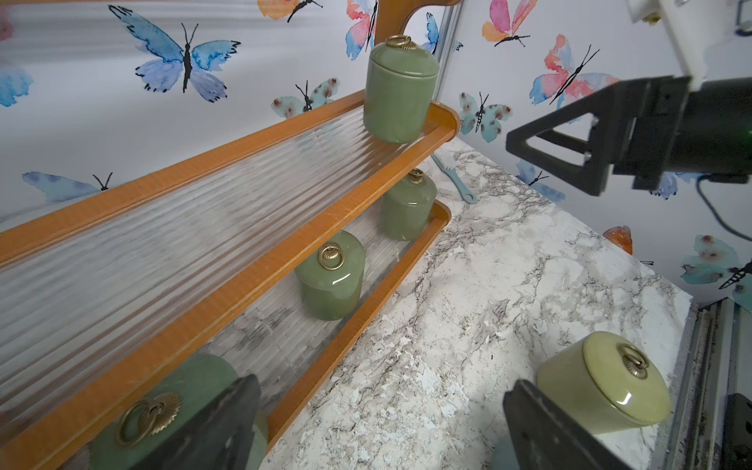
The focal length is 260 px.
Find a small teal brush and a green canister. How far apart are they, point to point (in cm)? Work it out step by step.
Small teal brush: pixel (445, 162), depth ≈ 59.4 cm
Green canister: pixel (403, 67), depth ≈ 25.0 cm
Offset in the image plane ≈ 12.5 cm
Depth offset = 59.4 - 25.0 = 34.4 cm
Total distance = sqrt(offset in the image plane^2 + depth offset^2) = sqrt(12.5^2 + 34.4^2) = 36.6 cm
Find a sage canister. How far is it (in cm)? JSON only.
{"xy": [601, 379], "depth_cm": 24.5}
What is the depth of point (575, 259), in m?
0.47
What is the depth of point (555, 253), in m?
0.47
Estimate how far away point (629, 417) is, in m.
0.24
